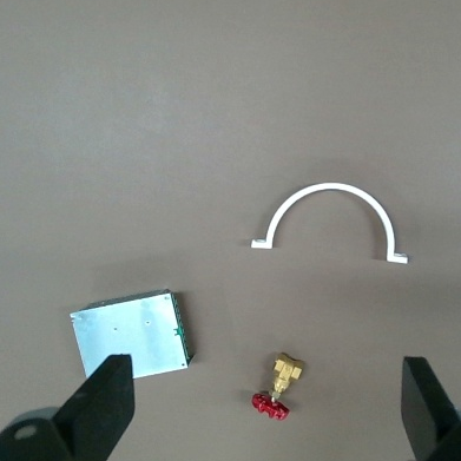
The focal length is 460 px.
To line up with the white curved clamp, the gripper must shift left.
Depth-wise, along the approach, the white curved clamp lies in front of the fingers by 41 cm.
